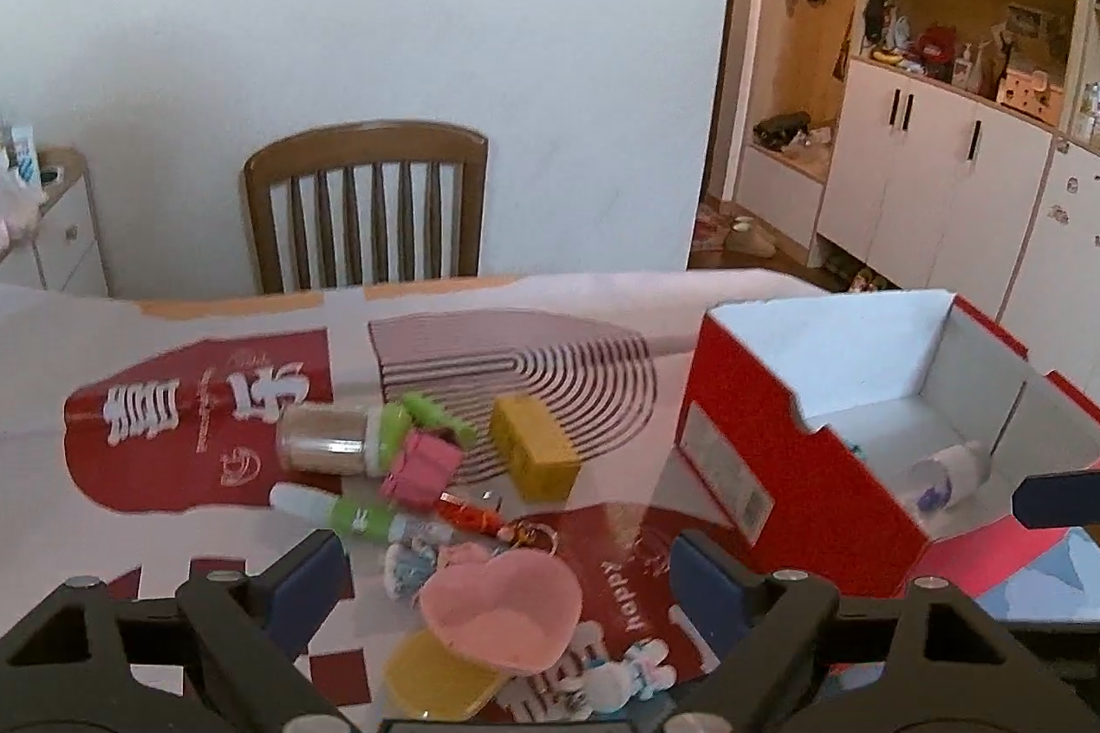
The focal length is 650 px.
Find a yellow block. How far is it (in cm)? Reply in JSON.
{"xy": [536, 448], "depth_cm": 38.7}
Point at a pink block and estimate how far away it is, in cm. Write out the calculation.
Position in the image: (419, 468)
Edges: (396, 459), (448, 486)
Size in the image = √((448 - 396)² + (486 - 459)²) = 59 px
Physical size ≈ 3.4 cm
Distance from the camera = focal length · physical size / size in the image = 650 · 3.4 / 59 = 37.5 cm
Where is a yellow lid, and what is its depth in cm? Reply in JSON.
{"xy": [437, 674], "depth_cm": 27.9}
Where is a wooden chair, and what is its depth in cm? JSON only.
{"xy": [367, 206], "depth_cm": 120.0}
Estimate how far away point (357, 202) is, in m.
1.175
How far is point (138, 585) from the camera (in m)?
0.310
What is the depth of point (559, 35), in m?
1.115
